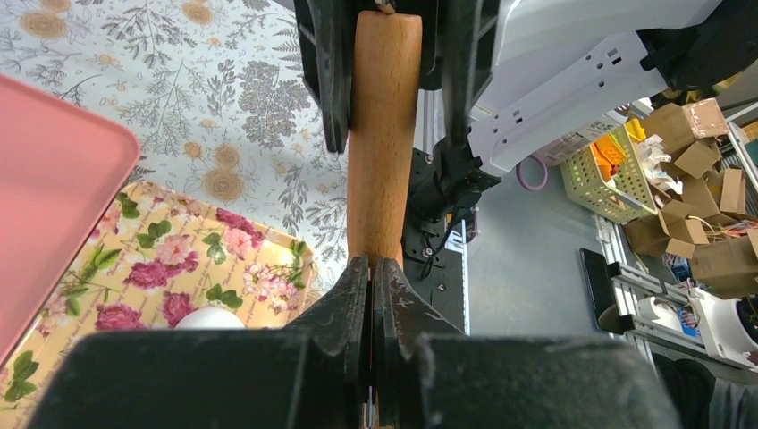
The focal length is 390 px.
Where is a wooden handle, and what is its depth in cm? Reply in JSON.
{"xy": [388, 33], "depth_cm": 11.6}
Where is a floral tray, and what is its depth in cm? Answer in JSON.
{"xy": [174, 256], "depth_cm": 39.3}
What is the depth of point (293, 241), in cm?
45.7
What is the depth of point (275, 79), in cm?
57.0
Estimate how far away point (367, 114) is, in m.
0.127
